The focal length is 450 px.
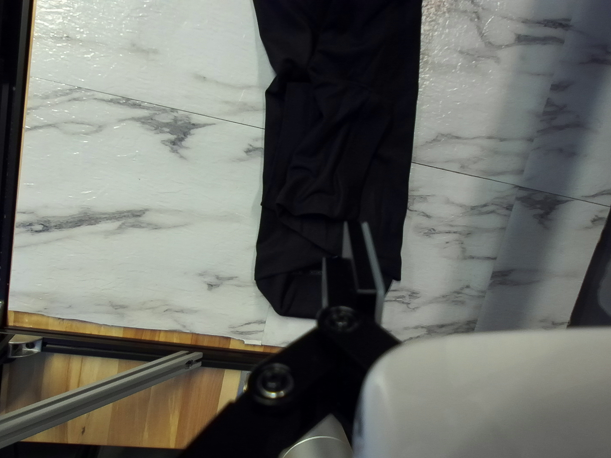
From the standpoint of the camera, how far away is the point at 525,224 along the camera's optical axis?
0.632 meters

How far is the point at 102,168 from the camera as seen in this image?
0.508m

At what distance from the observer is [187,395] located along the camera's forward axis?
59.9 cm

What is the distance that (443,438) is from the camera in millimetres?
65

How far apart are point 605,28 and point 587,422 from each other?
2.273 feet

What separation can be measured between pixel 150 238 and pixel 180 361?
0.155 metres

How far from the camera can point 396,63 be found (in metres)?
0.533

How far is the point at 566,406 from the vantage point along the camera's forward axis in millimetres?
66

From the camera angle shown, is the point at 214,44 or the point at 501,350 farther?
the point at 214,44

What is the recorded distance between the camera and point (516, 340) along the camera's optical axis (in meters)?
0.079

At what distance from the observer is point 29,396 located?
0.558 m

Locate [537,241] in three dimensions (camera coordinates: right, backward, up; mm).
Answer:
(332, -643, -19)

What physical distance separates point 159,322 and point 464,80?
492mm

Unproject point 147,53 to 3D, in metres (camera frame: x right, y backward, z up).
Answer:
(-0.173, -0.490, 0.193)

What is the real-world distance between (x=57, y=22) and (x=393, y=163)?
1.324 ft

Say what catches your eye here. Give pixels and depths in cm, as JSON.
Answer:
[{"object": "shirt", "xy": [348, 145], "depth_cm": 51.8}]

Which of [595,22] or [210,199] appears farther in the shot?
[595,22]
